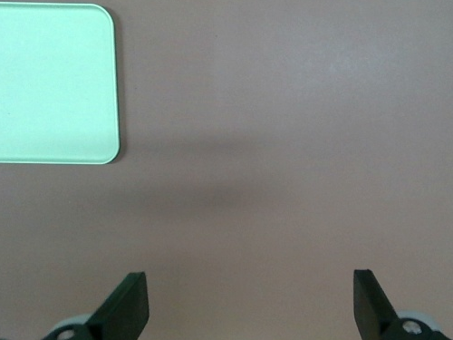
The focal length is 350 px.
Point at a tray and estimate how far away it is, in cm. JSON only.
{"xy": [49, 73], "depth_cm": 58.9}
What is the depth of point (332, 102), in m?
0.59
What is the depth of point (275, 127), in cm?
60.2
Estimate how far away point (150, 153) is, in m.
0.61
